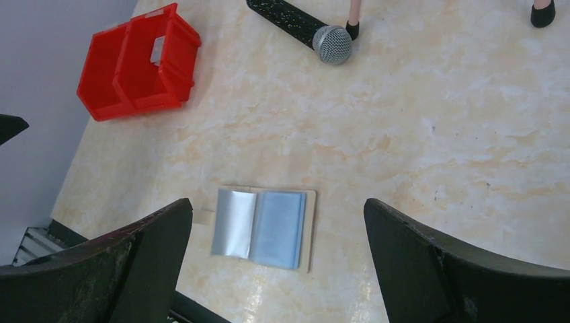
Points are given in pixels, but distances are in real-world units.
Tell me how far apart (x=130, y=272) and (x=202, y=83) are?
49.9 cm

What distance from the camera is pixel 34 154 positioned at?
0.651m

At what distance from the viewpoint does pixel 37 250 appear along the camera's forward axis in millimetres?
627

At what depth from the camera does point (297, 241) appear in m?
0.367

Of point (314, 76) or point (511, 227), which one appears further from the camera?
point (314, 76)

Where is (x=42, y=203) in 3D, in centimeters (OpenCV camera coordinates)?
(-57.7, 9.5, 68.3)

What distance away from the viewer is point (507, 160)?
0.300 meters

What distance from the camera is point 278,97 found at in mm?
452

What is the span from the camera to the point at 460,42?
35.5 centimetres

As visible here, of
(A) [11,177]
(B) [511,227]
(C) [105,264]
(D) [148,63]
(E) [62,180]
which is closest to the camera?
(C) [105,264]

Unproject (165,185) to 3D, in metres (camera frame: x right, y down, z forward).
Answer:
(-0.210, 0.038, 0.510)

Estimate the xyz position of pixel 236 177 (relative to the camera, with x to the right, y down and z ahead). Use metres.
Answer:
(-0.075, 0.022, 0.446)

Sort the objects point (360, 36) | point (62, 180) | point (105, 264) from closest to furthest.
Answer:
point (105, 264)
point (360, 36)
point (62, 180)

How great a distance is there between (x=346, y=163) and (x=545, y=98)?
0.218 metres

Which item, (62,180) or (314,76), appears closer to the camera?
(314,76)

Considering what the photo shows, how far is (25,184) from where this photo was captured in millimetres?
648

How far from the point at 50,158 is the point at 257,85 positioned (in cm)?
55.9

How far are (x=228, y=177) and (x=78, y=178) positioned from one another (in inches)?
16.18

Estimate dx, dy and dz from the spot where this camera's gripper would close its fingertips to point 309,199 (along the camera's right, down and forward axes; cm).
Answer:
(3.6, 2.7, 23.4)

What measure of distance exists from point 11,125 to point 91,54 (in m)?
0.380

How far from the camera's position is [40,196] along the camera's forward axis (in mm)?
677

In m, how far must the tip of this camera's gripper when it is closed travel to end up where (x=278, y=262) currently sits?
0.244

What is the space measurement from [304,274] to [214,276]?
0.141 m

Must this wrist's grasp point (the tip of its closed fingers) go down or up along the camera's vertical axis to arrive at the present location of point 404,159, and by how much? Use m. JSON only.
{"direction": "up", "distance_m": 0.026}

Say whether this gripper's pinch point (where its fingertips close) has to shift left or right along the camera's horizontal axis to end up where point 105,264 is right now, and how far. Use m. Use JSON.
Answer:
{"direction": "left", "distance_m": 0.043}

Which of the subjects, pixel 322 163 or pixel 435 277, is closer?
pixel 435 277

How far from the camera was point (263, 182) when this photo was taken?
0.424 meters
